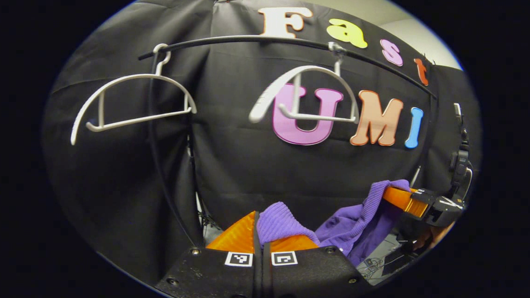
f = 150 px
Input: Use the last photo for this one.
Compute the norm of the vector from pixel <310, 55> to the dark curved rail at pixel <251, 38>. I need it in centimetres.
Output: Approximately 44.4 centimeters.
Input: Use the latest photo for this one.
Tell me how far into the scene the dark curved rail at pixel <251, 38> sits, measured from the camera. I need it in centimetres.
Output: Approximately 19.4 centimeters.
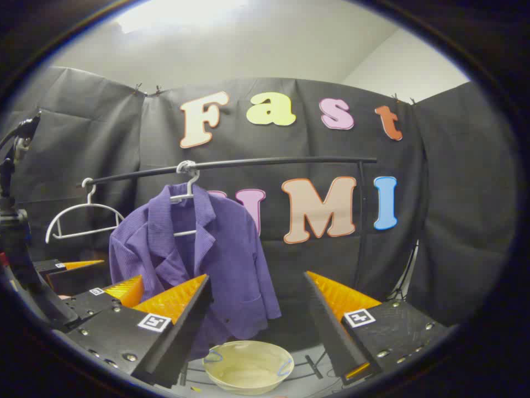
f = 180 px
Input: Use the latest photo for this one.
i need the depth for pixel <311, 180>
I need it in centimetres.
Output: Approximately 74.5 centimeters.
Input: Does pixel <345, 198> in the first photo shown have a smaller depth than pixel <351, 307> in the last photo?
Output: Nope.
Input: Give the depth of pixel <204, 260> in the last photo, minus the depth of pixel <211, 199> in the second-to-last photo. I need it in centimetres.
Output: -29.7 centimeters.
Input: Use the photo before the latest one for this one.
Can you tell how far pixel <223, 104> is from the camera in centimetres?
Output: Approximately 56.9 centimeters.
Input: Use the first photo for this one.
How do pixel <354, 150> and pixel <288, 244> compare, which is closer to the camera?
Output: Pixel <288, 244>.
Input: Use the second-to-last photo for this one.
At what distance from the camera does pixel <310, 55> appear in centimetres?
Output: Approximately 49.9 centimeters.
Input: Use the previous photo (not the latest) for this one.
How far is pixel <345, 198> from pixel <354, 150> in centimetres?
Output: Approximately 30.6 centimeters.
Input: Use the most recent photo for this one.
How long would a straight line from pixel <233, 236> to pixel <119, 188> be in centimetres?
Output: Approximately 61.6 centimeters.
